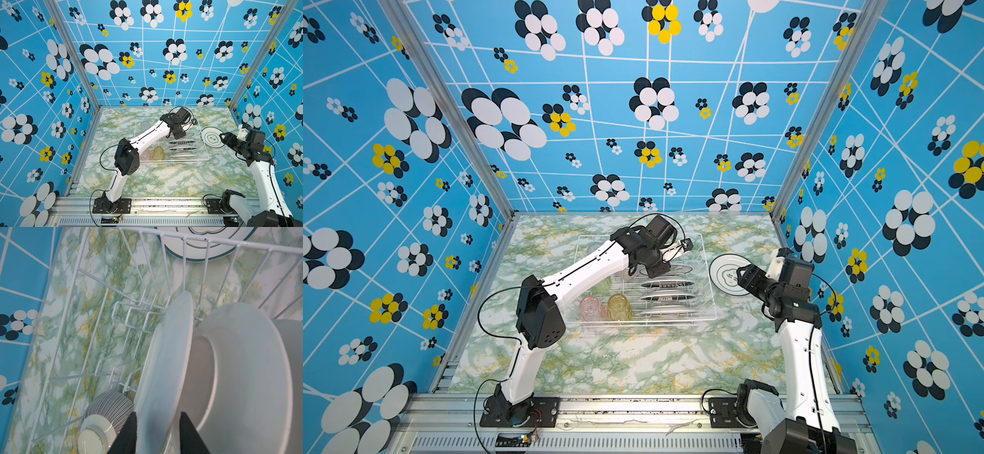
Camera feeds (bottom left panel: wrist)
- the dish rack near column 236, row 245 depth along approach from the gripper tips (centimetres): 8.8
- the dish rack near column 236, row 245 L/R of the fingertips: right
